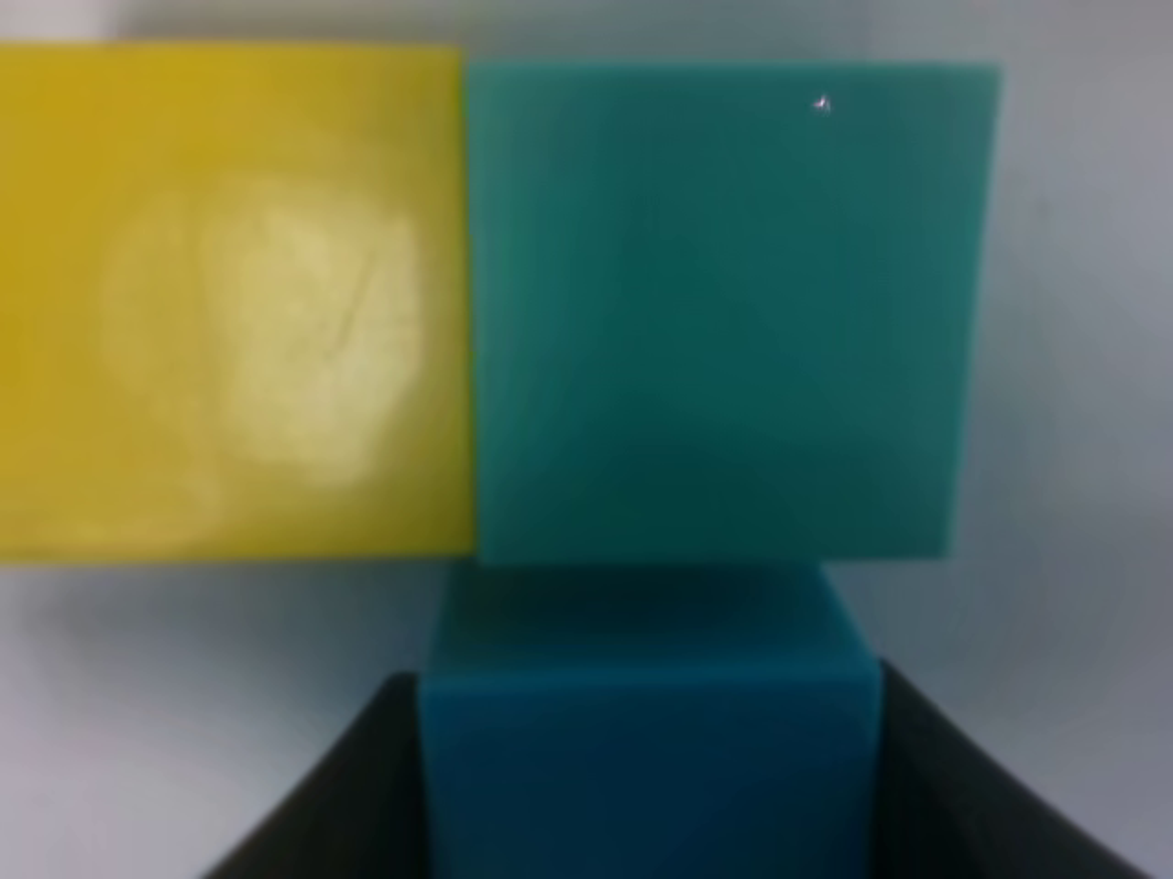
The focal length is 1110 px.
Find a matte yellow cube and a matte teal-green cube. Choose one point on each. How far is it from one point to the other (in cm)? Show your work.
Matte yellow cube: pixel (231, 303), depth ≈ 8.3 cm
Matte teal-green cube: pixel (724, 312), depth ≈ 8.4 cm
Offset in the image plane ≈ 3.7 cm
Depth offset = 8.4 - 8.3 = 0.1 cm
Distance = √(offset in the image plane² + depth offset²) = √(3.7² + 0.1²) = 3.7 cm
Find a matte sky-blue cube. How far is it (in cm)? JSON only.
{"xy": [647, 724], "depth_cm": 10.0}
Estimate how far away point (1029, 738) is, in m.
0.100
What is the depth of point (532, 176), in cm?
8.1
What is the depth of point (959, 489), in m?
0.133
